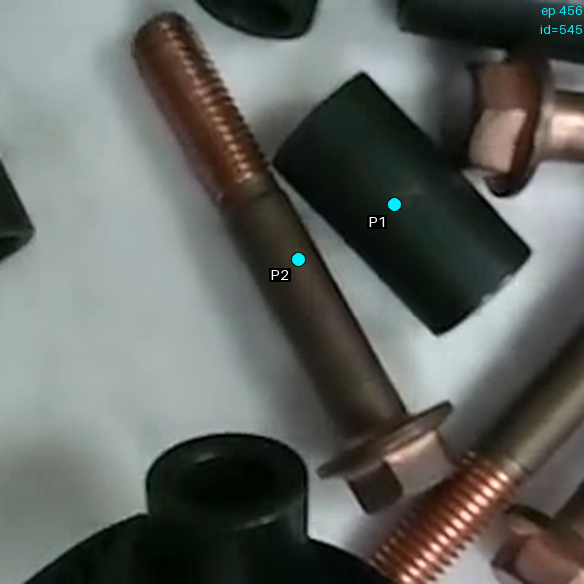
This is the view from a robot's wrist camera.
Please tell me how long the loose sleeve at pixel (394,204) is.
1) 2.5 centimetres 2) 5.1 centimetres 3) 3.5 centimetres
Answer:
3
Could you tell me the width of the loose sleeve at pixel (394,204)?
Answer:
1.7 centimetres
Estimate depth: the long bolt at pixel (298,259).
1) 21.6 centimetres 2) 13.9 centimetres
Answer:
2
